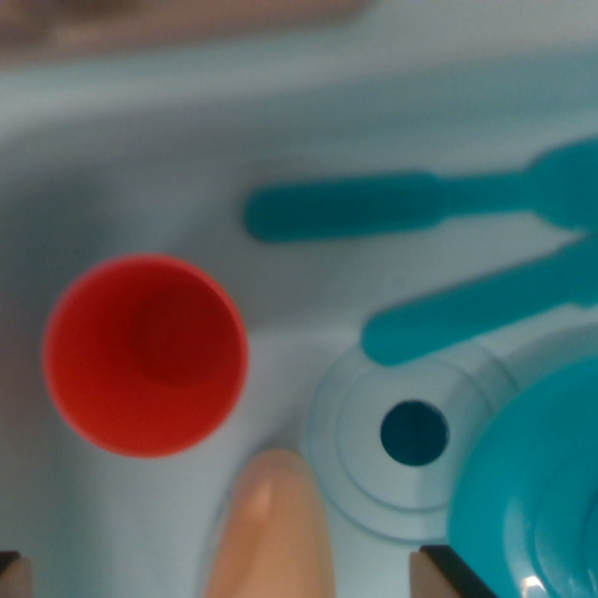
Quick one: depth of the teal plate?
A. 29.6 cm B. 19.4 cm
Answer: B. 19.4 cm
Estimate the red cup's real width, not how big it looks in the image.
A. 4.1 cm B. 8.4 cm
Answer: A. 4.1 cm
ok so the round drain and the pale blue sink, which one is further away from the camera in this shot
A. the round drain B. the pale blue sink
Answer: A. the round drain
